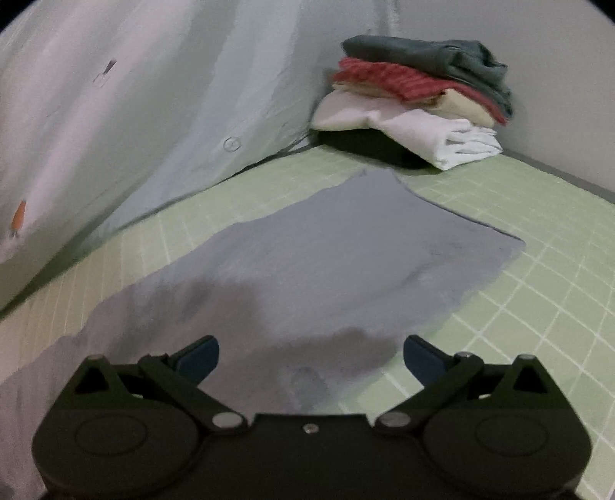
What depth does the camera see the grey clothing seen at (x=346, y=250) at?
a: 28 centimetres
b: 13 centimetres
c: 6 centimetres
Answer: a
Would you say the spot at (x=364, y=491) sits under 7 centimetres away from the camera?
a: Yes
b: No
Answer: a
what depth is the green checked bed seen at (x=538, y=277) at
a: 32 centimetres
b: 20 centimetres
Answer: b
